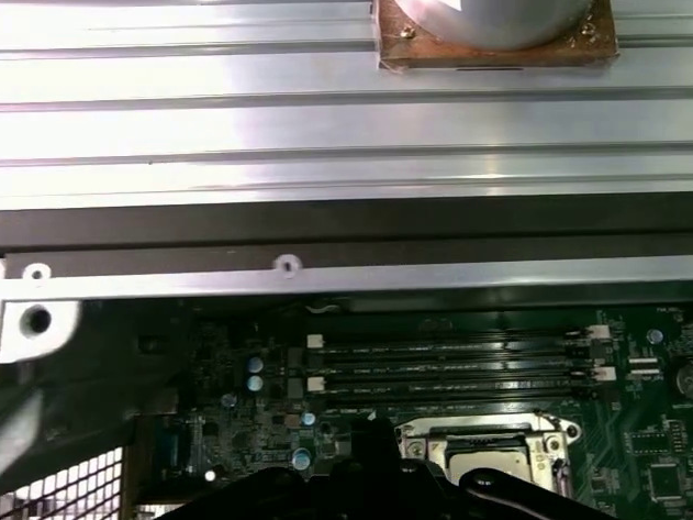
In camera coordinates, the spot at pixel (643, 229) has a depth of 8.8 cm.
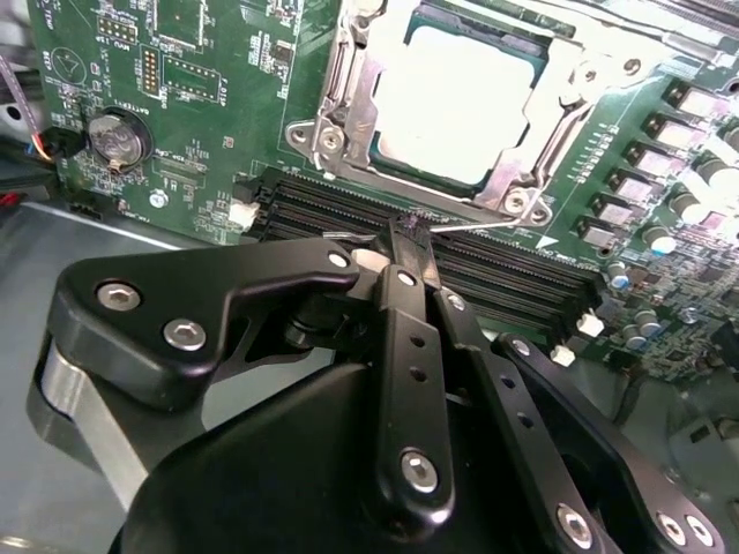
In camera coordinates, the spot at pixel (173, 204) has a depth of 19.3 cm.
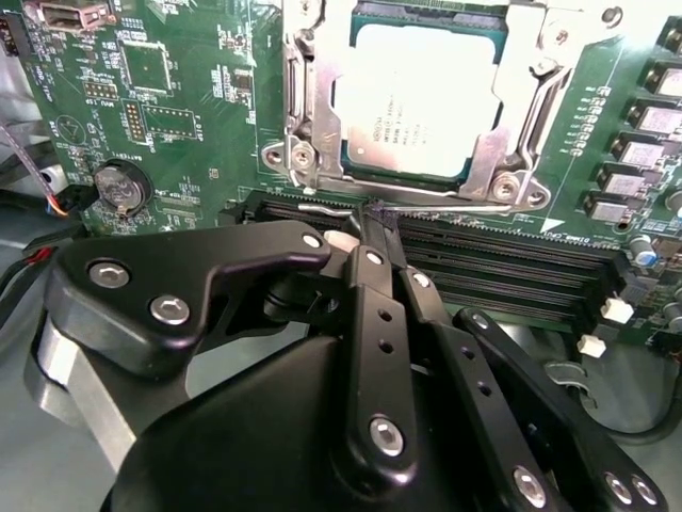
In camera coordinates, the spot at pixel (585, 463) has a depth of 8.0 cm.
